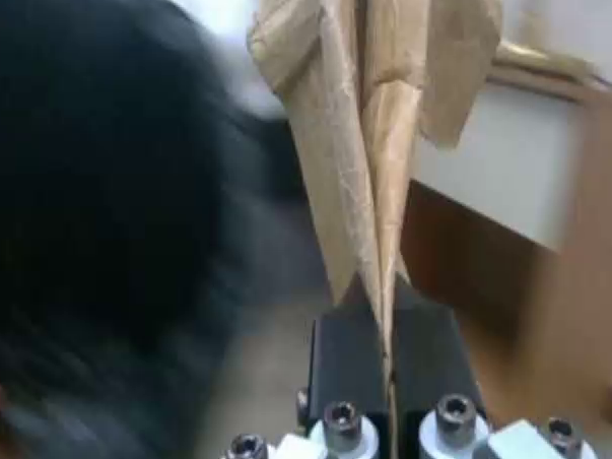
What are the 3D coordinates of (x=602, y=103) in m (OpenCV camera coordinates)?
(0.385, -0.124, 0.624)

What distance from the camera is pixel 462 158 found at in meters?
0.755

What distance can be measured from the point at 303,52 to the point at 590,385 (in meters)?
0.861

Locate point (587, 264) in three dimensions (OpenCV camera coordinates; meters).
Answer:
(0.417, 0.039, 0.713)

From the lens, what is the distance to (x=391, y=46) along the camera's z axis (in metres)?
0.138

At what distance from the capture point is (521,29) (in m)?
1.031

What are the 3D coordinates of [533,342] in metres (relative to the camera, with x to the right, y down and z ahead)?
(0.328, 0.122, 0.697)

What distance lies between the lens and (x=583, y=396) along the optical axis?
32.05 inches

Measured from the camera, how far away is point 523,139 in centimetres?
66.1

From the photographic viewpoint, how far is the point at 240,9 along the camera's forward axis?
774mm

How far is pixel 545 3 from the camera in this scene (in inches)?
38.86

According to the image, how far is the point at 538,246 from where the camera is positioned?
65.1 centimetres

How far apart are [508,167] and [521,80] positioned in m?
0.089

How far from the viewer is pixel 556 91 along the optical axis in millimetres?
616

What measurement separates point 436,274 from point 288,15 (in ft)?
3.112
